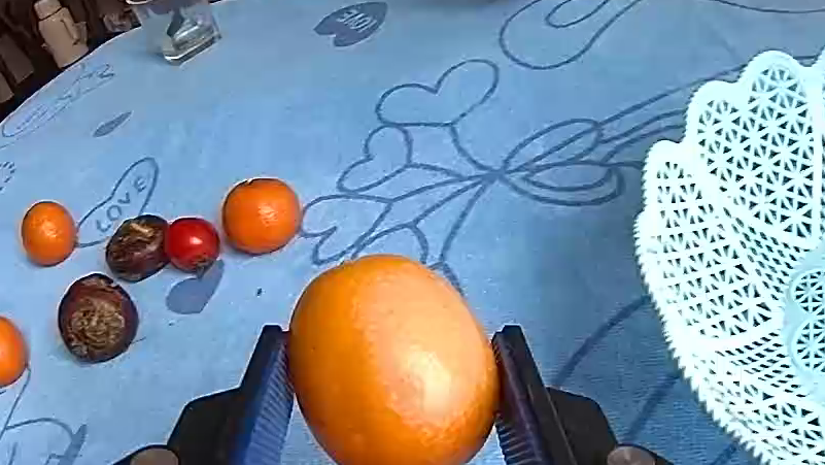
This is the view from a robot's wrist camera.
Suppose you tipped the photo onto its side so its top edge faced right. Which of the small brown fruit at x=98, y=318 or the small orange at x=259, y=210 would sit nearer the right edge? The small orange.
Suppose a tracker confused the two and placed the small orange at x=259, y=210 at the small brown fruit at x=98, y=318's location. In the image, is its error toward the left or right? Left.
If the arm must stay on the far side of the small brown fruit at x=98, y=318 from the small orange at x=259, y=210, which side of the small brown fruit at x=98, y=318 should it be on, right or left? Left.
